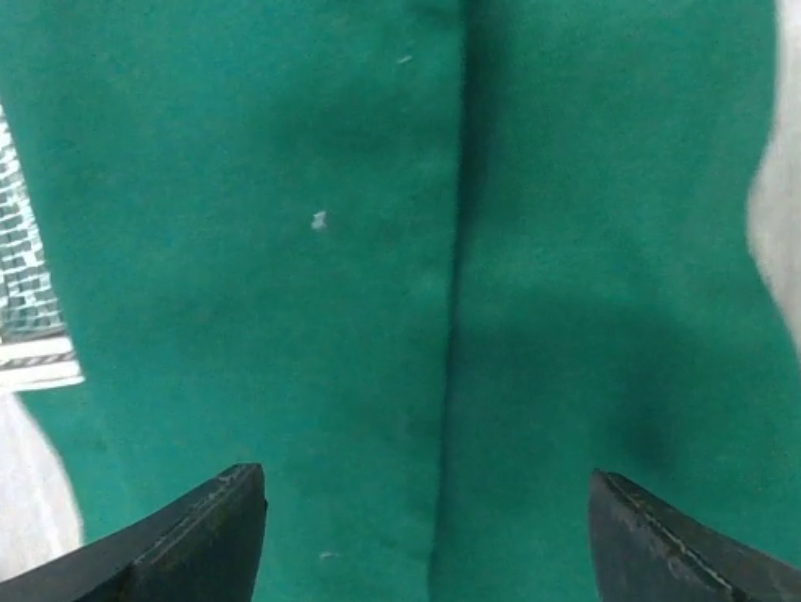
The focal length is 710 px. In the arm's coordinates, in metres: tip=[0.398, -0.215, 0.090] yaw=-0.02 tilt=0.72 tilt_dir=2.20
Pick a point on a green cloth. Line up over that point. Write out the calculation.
Green cloth: at (391, 203)
Going straight down, the gripper lands at: (532, 396)
Error right in the image ≈ -0.039 m
Error up in the image ≈ 0.053 m
Image right, in the arm's axes = (cos(yaw), sin(yaw)) = (cos(-0.02), sin(-0.02)) = (1.000, -0.020)
Image up, in the arm's axes = (-sin(yaw), cos(yaw)) = (0.020, 1.000)
Move = error right * image right + error up * image up = -0.039 * (1.000, -0.020) + 0.053 * (0.020, 1.000) = (-0.038, 0.054) m
Target = tip + move = (0.398, -0.215) + (-0.038, 0.054) = (0.360, -0.161) m
Length of the move = sqrt((-0.038)^2 + 0.054^2) = 0.066 m
Lined up before moving (within 0.02 m)? 0.066 >= 0.02, so no
